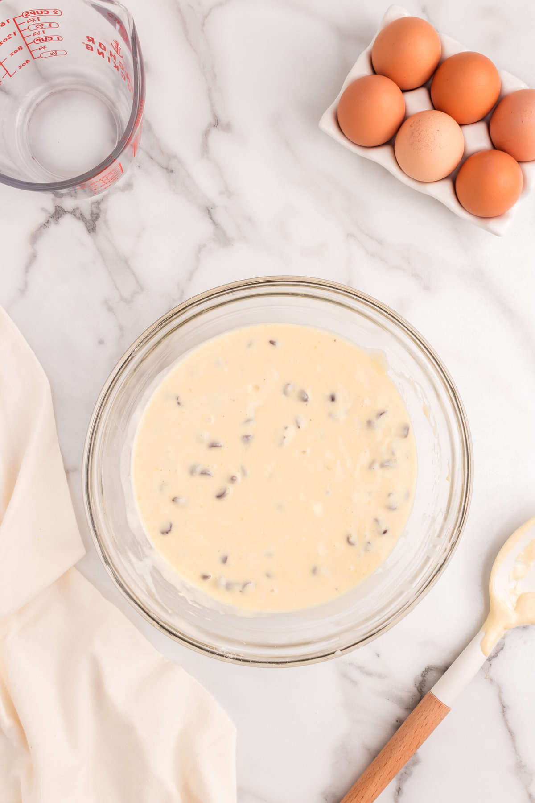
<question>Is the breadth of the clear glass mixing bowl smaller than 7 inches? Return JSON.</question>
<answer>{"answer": false}</answer>
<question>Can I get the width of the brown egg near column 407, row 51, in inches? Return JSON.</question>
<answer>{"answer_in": 1.7}</answer>
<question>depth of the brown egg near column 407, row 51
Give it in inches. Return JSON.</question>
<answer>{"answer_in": 20.8}</answer>
